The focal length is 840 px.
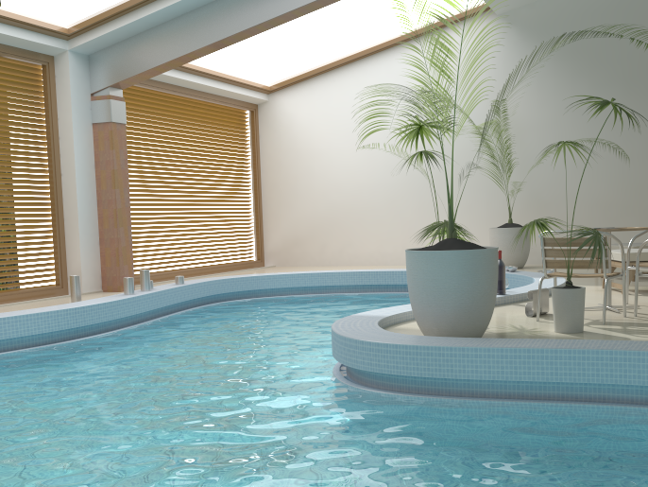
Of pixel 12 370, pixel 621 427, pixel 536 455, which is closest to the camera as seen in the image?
pixel 536 455

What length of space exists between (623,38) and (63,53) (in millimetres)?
8345

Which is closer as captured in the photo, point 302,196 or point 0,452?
point 0,452

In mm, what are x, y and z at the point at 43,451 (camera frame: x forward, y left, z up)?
(4347, 1430, -1066)

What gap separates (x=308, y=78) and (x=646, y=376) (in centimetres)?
1146

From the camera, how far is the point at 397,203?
582 inches

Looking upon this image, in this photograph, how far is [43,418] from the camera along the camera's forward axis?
5107 mm

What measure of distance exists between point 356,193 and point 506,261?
11.0 feet

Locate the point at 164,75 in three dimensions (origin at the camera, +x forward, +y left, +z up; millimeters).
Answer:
(12732, 2340, 2477)

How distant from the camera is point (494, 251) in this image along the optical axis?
572cm

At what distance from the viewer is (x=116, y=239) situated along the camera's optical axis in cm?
1112

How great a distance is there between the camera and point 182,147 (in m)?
13.9

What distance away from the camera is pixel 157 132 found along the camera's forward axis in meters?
13.3

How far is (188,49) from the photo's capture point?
10.6 meters

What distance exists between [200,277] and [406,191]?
391 centimetres

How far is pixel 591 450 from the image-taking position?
388 cm

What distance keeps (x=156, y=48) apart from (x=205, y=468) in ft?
25.6

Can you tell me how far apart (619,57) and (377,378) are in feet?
31.4

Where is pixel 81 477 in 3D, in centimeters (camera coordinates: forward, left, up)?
(387, 111, -107)

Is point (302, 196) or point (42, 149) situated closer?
point (42, 149)

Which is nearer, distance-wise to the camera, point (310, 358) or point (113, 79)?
point (310, 358)

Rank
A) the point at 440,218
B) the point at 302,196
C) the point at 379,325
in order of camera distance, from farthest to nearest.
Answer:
1. the point at 302,196
2. the point at 440,218
3. the point at 379,325

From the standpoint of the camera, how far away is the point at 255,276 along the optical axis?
1226 centimetres
